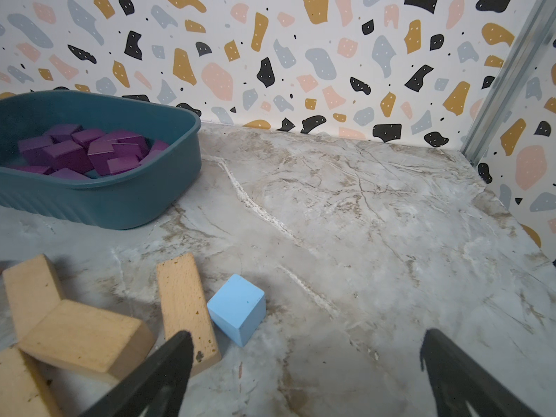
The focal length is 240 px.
Prompt: From this vantage point, how far off is the teal cube at pixel column 235, row 306? Give it in inches. Roughly is fine. Answer in a sentence.
Response: The camera is 6 in from the teal cube at pixel column 235, row 306.

Prompt: In this picture, the purple brick at pixel column 65, row 153 is left of the gripper or right? Tell me briefly.
Response: Left, I think.

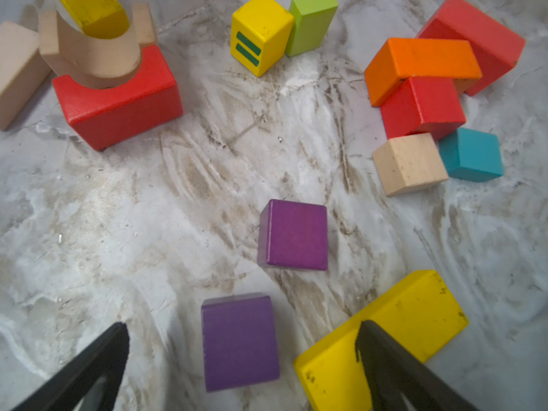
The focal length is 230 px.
Prompt: From this vantage point, how far off is the yellow block at pixel column 261, row 26? Give it in inches. Roughly is fine. Answer in a sentence.
Response: The camera is 6 in from the yellow block at pixel column 261, row 26.

Prompt: In this picture, the teal cube at pixel column 471, row 148 is left of the gripper or right? Tell me briefly.
Response: Right, I think.

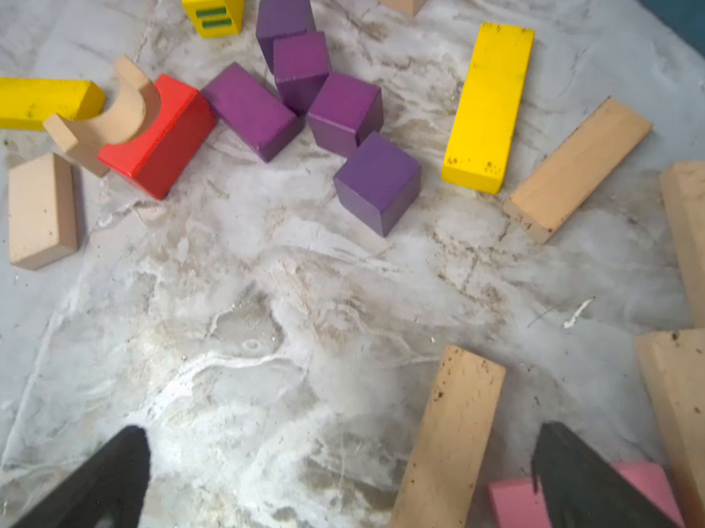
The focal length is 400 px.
Prompt: From this vantage point, how far off is the small yellow cube at pixel column 215, row 3? Give it in inches. Roughly is fine. Answer in a sentence.
Response: The camera is 10 in from the small yellow cube at pixel column 215, row 3.

Prompt: In this picture, the red arch block at pixel column 151, row 160 is left of the gripper or right? Tell me briefly.
Response: Left, I think.

